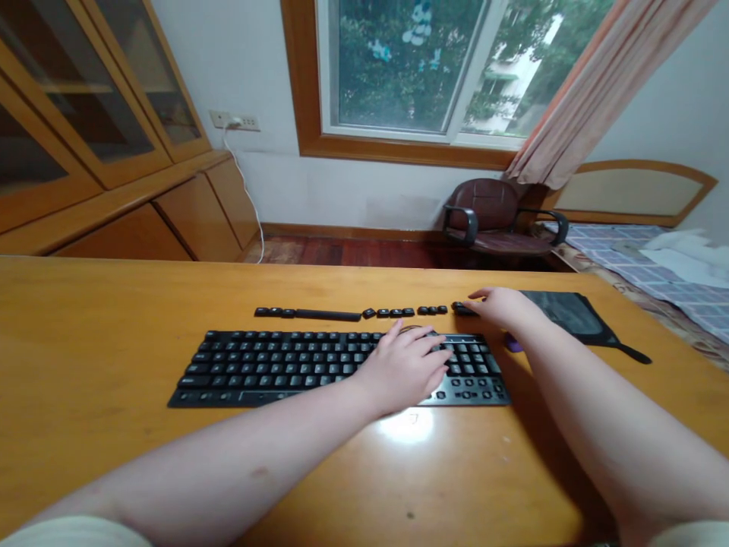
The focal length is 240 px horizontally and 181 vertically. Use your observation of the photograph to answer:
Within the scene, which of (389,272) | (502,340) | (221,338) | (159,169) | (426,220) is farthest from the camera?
(426,220)

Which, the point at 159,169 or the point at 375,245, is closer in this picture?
the point at 159,169

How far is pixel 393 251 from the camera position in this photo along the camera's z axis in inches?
72.48

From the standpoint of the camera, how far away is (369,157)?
1.446 m

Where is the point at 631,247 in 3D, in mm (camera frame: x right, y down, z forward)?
(1547, -200, 1348)

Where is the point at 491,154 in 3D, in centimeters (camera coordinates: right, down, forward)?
(76.5, -95.1, 141.9)

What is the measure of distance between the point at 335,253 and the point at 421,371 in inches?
62.01

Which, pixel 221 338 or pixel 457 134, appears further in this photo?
pixel 457 134

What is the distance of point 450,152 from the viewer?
1411 millimetres

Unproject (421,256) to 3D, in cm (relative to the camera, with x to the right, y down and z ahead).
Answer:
(43.8, -17.5, 182.4)

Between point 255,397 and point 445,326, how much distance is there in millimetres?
328

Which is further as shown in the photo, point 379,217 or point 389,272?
point 379,217

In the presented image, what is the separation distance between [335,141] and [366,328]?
1.465 meters

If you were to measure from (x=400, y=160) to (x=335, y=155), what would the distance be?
400mm

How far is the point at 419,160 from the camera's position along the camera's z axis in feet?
4.826

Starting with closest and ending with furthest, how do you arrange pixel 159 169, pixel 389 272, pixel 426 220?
pixel 389 272
pixel 159 169
pixel 426 220

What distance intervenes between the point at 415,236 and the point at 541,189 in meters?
0.889

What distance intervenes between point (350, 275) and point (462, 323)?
261 millimetres

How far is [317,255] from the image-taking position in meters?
1.772

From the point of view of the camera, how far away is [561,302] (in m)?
0.491

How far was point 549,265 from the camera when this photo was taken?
4.928 feet

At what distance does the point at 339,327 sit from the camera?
0.384 m

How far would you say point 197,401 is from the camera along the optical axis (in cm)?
30.1
